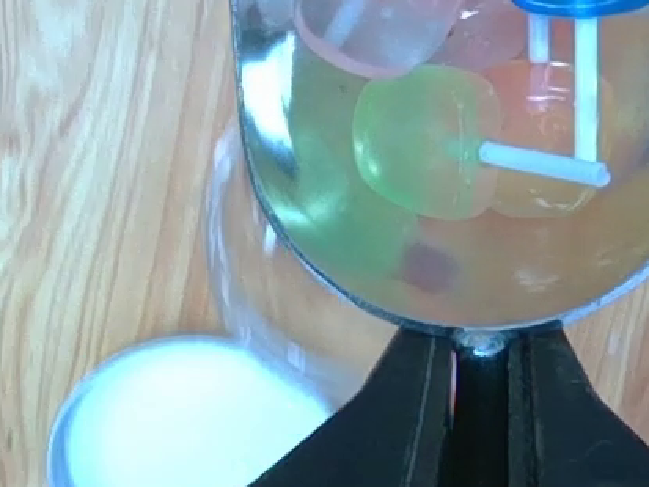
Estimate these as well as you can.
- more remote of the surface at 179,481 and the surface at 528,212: the surface at 179,481
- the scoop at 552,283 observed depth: 0.11 m
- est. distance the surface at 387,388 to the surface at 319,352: 0.19 m
